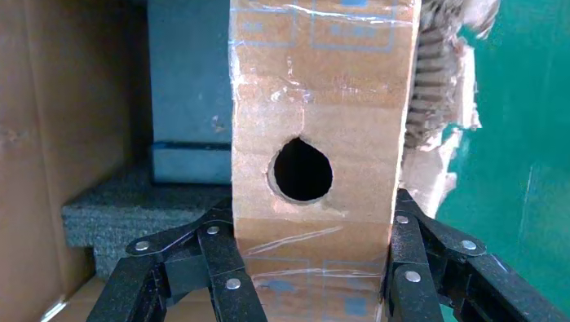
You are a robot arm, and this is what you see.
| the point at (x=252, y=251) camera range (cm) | 11.2 |
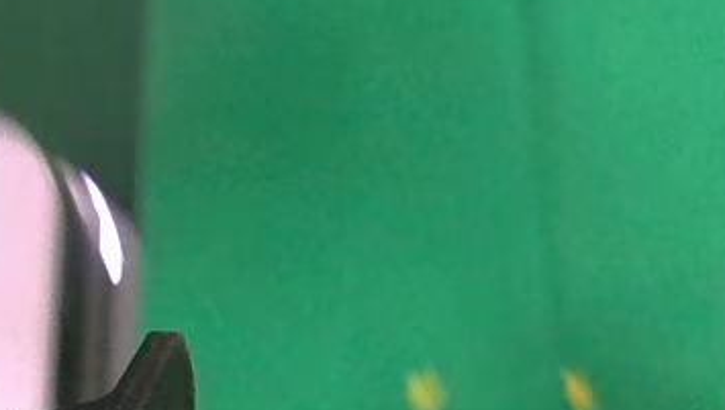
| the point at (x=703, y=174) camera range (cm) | 36.1 |
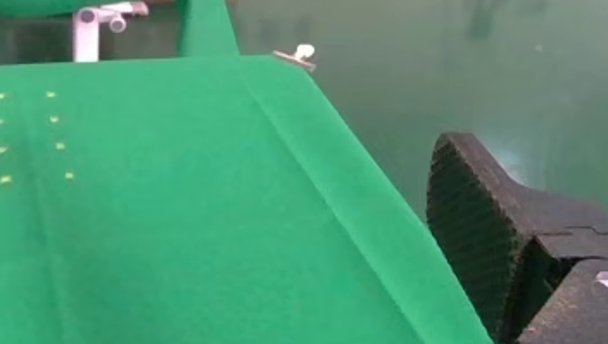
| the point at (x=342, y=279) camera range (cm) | 76.3 |
